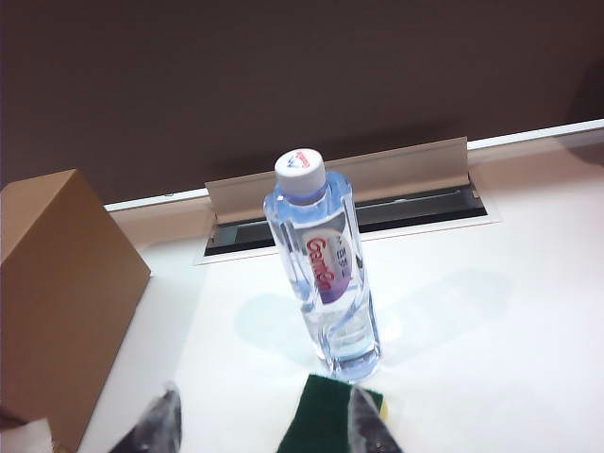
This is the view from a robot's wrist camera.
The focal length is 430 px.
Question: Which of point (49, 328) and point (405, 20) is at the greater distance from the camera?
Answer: point (405, 20)

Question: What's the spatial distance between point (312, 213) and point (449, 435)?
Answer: 22.5 centimetres

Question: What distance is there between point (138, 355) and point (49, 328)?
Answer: 11.1 centimetres

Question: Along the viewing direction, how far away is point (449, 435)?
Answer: 35.3 centimetres

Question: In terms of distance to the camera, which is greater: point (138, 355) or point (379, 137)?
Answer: point (379, 137)

